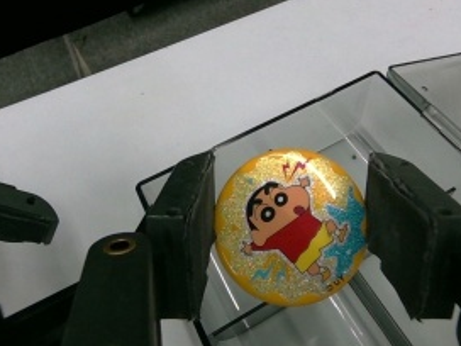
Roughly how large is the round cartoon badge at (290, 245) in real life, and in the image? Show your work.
Actual size ≈ 3.7 cm
Edges: (290, 150), (290, 304)
Apparent size = 304 − 150 = 154 px
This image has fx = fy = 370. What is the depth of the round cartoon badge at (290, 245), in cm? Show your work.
Depth = focal length × actual size / apparent size = 370 × 3.7 / 154 = 8.9 cm
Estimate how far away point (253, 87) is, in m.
0.235
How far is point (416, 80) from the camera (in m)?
0.182
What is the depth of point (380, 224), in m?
0.085
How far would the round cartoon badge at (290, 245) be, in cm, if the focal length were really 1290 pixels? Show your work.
Depth = focal length × actual size / apparent size = 1290 × 3.7 / 154 = 31.0 cm
